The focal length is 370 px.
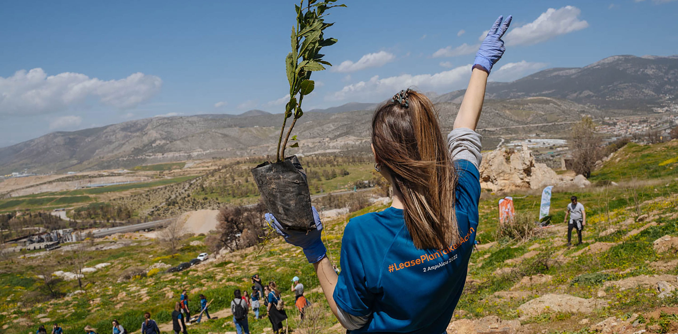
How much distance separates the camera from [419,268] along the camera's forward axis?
1260 millimetres

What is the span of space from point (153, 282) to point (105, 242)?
52.0 m

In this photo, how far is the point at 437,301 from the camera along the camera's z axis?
1.32 metres

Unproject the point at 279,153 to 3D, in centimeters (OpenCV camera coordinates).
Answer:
(-23, -5, 144)

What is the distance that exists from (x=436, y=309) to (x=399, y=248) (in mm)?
309

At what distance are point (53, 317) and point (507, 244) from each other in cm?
2533

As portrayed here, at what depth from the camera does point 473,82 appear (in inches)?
72.5

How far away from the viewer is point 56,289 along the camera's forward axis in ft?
121

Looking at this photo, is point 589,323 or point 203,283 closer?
point 589,323

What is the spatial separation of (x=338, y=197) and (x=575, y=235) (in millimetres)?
60190

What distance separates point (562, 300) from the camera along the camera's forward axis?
5898mm

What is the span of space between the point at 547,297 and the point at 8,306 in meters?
40.2

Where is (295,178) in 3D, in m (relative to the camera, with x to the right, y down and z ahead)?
(-0.17, 0.04, 1.45)

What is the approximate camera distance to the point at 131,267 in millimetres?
42062

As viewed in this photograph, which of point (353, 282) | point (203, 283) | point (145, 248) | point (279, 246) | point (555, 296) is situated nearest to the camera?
point (353, 282)

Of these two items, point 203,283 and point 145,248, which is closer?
point 203,283

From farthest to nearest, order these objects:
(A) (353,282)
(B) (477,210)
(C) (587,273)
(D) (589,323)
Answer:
(C) (587,273) > (D) (589,323) > (B) (477,210) > (A) (353,282)

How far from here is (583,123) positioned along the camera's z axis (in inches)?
1487

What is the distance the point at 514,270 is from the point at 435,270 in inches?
345

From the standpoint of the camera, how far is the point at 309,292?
45.1 feet

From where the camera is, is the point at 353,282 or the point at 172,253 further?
the point at 172,253

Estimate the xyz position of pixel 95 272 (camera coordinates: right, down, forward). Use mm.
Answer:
(-28869, 12568, 43625)

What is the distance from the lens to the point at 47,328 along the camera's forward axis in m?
19.2
